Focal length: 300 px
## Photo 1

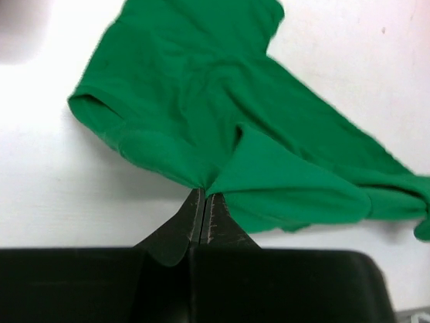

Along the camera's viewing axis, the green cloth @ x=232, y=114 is 392 millimeters out.
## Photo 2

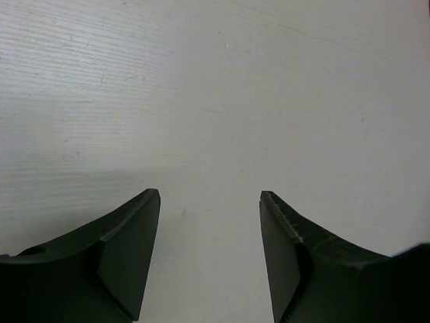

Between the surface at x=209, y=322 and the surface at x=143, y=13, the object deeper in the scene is the surface at x=209, y=322.
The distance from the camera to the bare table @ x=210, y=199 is 269 millimeters.
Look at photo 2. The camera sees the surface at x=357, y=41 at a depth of 363 millimeters.
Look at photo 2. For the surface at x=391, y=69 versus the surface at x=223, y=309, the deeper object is the surface at x=391, y=69.
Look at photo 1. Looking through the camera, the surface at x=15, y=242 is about 328 millimeters away.
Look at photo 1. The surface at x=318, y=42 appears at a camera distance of 457 millimeters.
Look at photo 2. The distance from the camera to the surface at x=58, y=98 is 201 millimeters.
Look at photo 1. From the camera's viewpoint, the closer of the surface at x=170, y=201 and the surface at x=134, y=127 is the surface at x=134, y=127.
